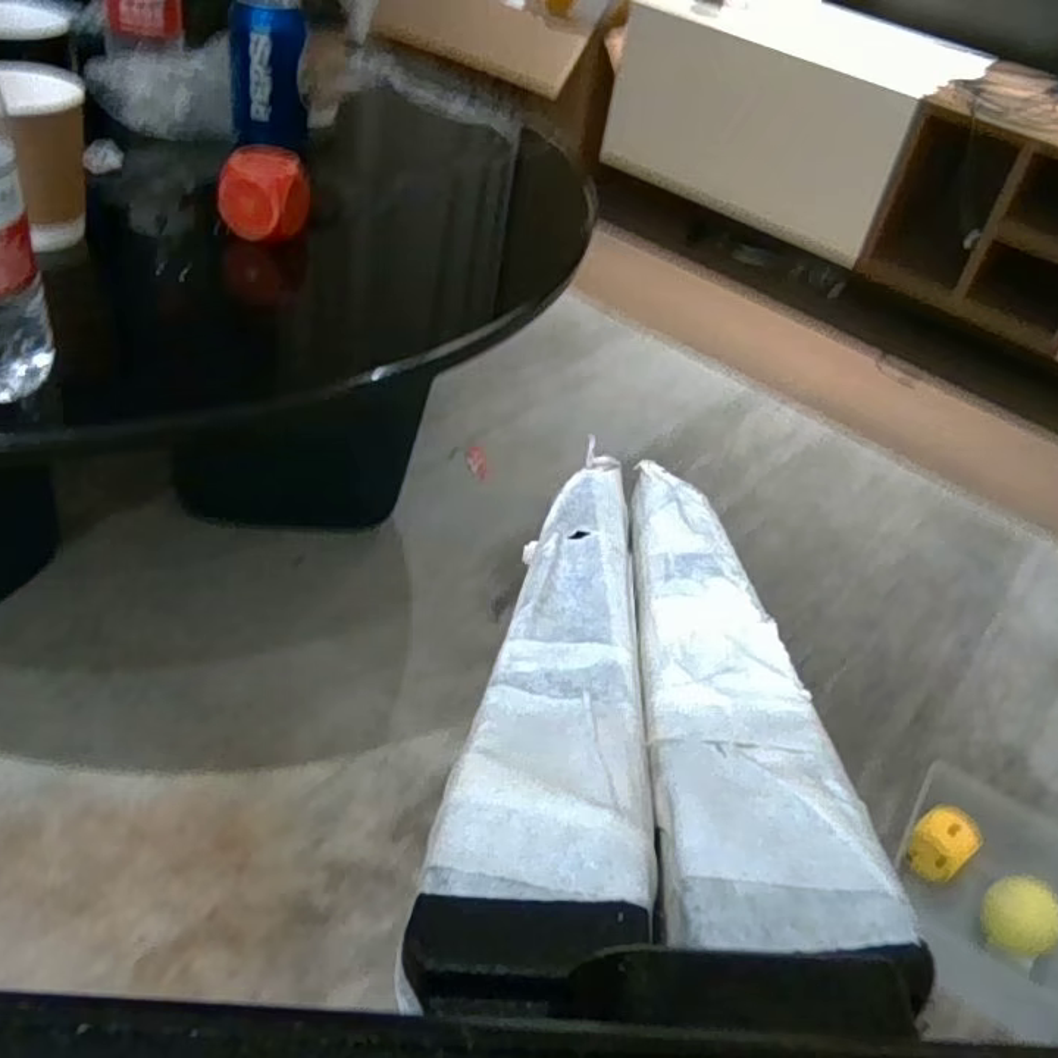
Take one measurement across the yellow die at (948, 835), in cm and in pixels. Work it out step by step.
Actual size ≈ 7.1 cm
Edge pixels: (914, 872), (967, 816)
Apparent size = √((967 − 914)² + (872 − 816)²) = 77 px
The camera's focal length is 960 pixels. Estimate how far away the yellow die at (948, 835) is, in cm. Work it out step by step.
Depth = focal length × actual size ÷ apparent size = 960 × 7.1 ÷ 77 = 88.5 cm
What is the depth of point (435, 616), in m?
1.050
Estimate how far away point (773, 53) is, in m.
1.713
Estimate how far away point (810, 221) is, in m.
1.807
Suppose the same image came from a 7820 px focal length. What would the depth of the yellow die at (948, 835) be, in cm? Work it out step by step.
Depth = focal length × actual size ÷ apparent size = 7820 × 7.1 ÷ 77 = 721.1 cm
